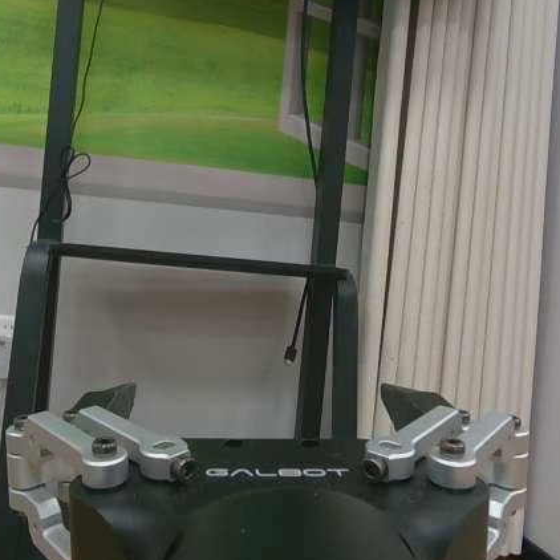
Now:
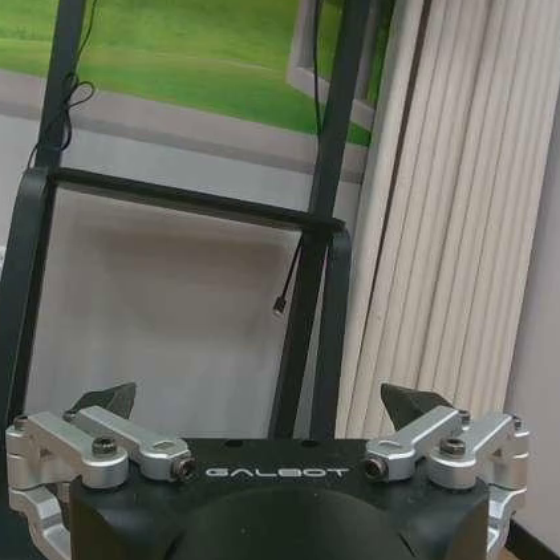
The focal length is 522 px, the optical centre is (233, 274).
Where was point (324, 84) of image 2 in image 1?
[316, 128]
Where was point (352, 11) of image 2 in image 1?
[337, 59]
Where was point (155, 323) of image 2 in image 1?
[168, 379]
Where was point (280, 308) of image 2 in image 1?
[291, 357]
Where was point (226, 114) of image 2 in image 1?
[222, 167]
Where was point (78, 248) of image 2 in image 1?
[87, 311]
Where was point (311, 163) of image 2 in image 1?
[310, 207]
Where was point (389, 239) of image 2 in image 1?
[395, 279]
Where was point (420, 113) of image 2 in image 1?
[414, 152]
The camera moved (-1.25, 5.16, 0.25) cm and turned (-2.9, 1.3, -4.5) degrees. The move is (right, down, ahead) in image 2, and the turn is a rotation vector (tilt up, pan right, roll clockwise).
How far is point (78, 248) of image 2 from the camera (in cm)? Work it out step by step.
Match in image 1: (87, 311)
Lens distortion: small
With the camera's turn undone = (87, 311) rotated by (2.9, -1.3, 4.5) degrees = (73, 273)
Parallax in y = 273 - 248 = 25 px
Pixels from centre = 273 - 274 = -1 px
Depth = (focal length * move down - pixels from centre * move ahead) / parallax = (522 * 5.16 - (-1) * 0.25) / 25 = (2693.52 - (-0.25)) / 25 = 2693.77 / 25 = 107.8 cm
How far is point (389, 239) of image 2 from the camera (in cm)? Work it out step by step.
Match in image 1: (395, 279)
Lens distortion: small
With the camera's turn undone = (395, 279) rotated by (2.9, -1.3, 4.5) degrees = (382, 265)
Parallax in y = 265 - 239 = 26 px
Pixels from centre = 265 - 274 = -9 px
Depth = (focal length * move down - pixels from centre * move ahead) / parallax = (522 * 5.16 - (-9) * 0.25) / 26 = (2693.52 - (-2.25)) / 26 = 2695.77 / 26 = 103.7 cm
